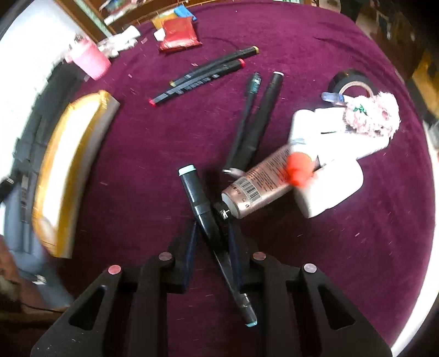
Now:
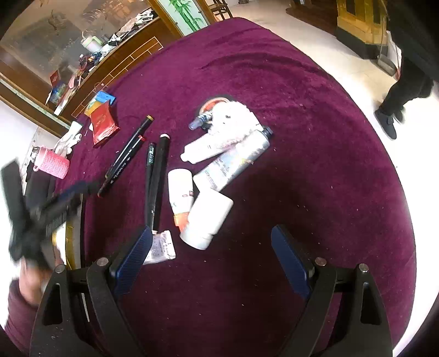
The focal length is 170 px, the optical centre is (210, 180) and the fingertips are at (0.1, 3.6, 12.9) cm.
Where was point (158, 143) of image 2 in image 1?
[265, 77]
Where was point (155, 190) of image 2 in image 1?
[259, 122]
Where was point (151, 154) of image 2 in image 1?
[256, 83]
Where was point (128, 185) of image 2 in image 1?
[206, 104]
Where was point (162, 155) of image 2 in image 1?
[273, 91]
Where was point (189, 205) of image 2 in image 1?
[318, 155]
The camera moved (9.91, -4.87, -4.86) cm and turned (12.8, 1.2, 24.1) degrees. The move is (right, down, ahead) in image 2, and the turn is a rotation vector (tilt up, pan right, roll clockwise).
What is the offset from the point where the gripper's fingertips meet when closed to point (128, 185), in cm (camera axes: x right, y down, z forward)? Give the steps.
Match in image 1: (206, 104)
Lens distortion: too large to triangulate
Depth by eye: about 26.2 cm
Right of the camera: about -13.8 cm
Down from the camera: about 0.9 cm
From the fingertips = (right, down, depth) - fingertips = (-13.8, 0.9, 26.2) - (0.1, 3.6, 12.9) = (-13.9, -2.7, 13.3) cm
Between the fingers? no
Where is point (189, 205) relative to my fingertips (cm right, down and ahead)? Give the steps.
Match in image 1: (318, 155)
Lens distortion: too large to triangulate
Depth by eye: about 17.8 cm
Right of the camera = (x - centre x) * depth / focal length = (189 - 210) * 17.8 / 170 = -2.2 cm
Down from the camera = (y - centre y) * depth / focal length = (205 - 180) * 17.8 / 170 = 2.6 cm
From the fingertips = (right, down, depth) - fingertips = (-2.2, 2.6, 17.8) - (0.1, 3.6, 12.9) = (-2.3, -1.0, 4.9) cm
Between the fingers? no
